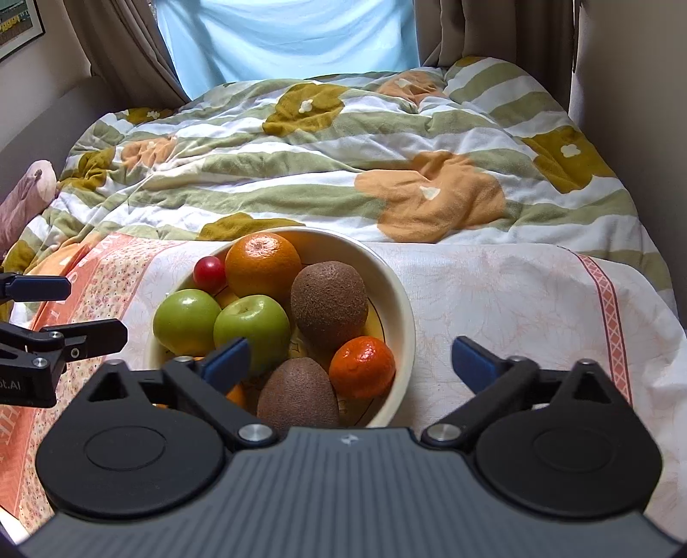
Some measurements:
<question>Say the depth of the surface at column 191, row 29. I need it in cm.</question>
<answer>108.5cm</answer>
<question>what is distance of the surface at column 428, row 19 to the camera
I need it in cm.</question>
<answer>84.5cm</answer>
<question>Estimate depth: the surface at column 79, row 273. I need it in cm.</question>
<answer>33.8cm</answer>
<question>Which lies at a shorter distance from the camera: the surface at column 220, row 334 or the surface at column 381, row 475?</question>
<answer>the surface at column 381, row 475</answer>
